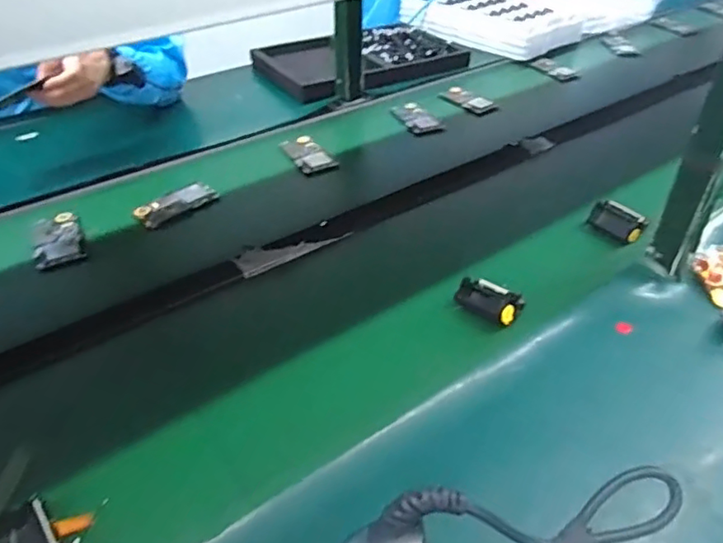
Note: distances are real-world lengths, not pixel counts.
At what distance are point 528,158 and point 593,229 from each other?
235mm

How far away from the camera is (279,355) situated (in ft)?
2.527

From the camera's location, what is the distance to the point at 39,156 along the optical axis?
43.20 inches

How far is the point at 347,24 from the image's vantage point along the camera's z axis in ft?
3.512

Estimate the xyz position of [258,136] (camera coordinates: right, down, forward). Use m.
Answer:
(-0.191, -0.250, 1.062)

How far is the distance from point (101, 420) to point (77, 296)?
221mm

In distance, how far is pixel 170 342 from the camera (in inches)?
28.01

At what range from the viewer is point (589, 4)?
4.971 ft

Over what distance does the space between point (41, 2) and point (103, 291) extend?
66.7 centimetres

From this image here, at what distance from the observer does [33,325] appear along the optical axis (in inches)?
30.75

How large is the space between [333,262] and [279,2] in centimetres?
55.0

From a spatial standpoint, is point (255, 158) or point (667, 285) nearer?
point (667, 285)

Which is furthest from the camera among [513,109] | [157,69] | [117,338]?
[513,109]

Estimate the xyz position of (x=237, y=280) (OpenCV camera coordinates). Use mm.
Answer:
(-165, 13, 759)

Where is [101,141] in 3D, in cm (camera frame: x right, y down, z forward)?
(-51.8, -25.9, 114.2)

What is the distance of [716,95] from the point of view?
61.0 centimetres

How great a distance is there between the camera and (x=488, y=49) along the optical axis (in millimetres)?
1360

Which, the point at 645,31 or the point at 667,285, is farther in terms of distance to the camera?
the point at 645,31

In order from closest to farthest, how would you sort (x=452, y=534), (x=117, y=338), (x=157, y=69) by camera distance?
(x=452, y=534) < (x=117, y=338) < (x=157, y=69)

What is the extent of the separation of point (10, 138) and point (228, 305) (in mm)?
654

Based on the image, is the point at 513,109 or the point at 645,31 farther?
the point at 645,31

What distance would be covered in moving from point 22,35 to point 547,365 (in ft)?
1.846

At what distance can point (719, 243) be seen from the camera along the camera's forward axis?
0.786m
